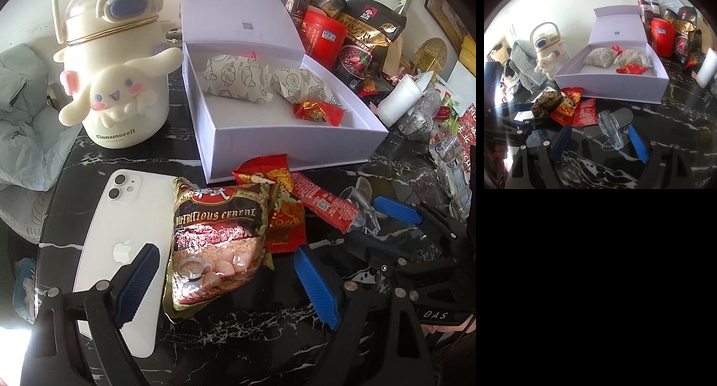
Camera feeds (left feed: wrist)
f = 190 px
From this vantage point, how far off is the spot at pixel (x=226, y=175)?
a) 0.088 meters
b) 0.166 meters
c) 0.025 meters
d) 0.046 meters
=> b)
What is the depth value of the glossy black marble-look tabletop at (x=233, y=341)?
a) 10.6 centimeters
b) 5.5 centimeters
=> a)
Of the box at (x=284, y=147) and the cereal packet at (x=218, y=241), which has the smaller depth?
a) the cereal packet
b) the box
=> a)
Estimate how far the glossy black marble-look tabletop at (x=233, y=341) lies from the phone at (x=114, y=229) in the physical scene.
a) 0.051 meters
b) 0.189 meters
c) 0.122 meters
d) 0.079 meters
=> c)
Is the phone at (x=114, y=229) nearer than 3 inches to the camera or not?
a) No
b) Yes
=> a)
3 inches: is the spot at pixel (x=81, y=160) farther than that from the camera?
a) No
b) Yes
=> b)
